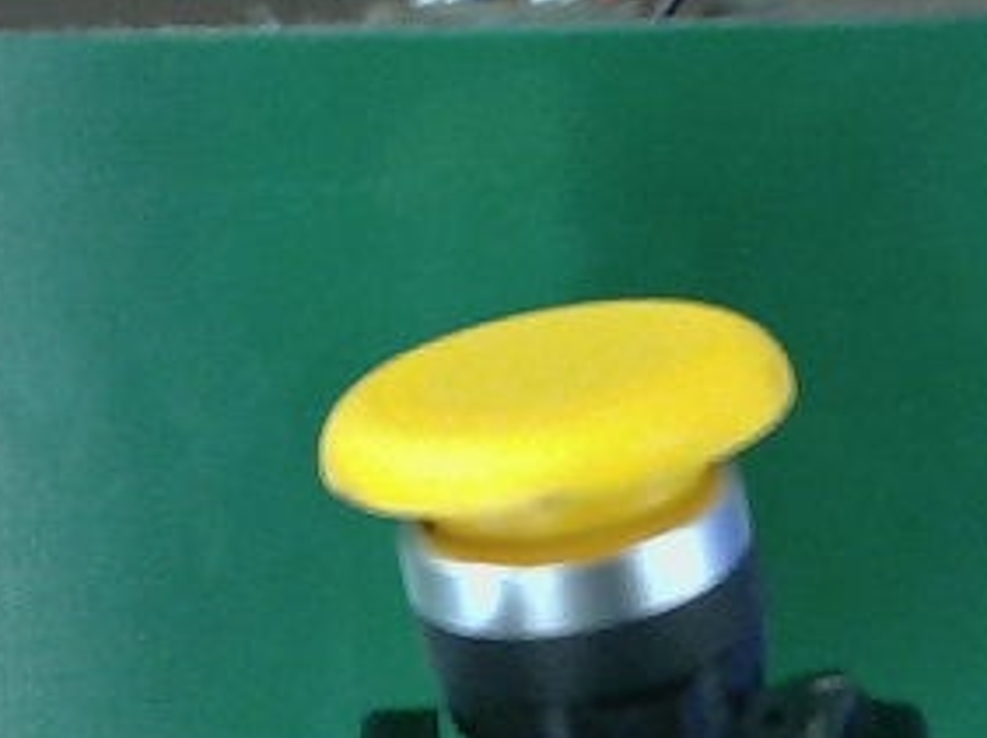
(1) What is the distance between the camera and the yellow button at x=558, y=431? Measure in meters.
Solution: 0.138 meters
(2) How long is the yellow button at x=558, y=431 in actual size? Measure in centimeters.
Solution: 4.3 centimeters
